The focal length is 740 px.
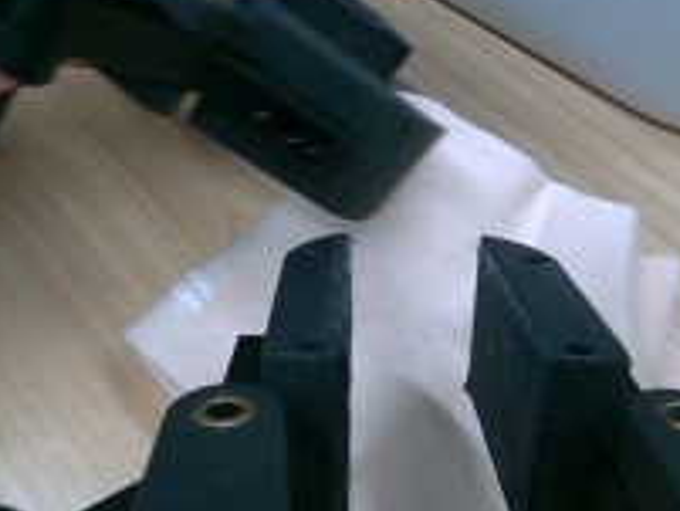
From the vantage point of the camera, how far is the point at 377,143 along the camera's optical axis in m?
0.124

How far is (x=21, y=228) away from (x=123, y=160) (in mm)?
31

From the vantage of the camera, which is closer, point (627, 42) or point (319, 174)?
point (319, 174)

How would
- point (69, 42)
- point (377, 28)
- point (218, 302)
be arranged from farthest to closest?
point (377, 28), point (218, 302), point (69, 42)

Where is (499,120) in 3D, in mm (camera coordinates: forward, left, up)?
(191, -41, 35)

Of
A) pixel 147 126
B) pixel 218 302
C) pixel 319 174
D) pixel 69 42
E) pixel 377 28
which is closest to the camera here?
pixel 69 42

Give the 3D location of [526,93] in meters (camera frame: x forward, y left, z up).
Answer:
(0.196, -0.050, 0.043)

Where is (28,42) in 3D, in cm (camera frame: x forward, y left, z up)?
(9.4, 3.9, 2.7)

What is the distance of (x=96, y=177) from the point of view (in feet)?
0.634

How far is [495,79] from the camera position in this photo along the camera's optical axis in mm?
200

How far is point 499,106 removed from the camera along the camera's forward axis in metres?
0.194

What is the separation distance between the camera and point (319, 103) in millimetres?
121

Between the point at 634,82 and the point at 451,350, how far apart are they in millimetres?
107

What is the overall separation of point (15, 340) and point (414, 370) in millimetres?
103

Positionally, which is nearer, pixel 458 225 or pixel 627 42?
pixel 458 225

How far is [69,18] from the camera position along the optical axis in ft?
0.310

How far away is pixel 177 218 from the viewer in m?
0.183

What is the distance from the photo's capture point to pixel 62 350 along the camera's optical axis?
6.45 inches

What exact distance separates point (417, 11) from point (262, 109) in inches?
4.49

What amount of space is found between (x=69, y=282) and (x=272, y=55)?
8.7 centimetres

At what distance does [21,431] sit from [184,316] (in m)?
0.042

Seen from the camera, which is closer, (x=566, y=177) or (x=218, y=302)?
(x=218, y=302)

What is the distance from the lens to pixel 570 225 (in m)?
0.115
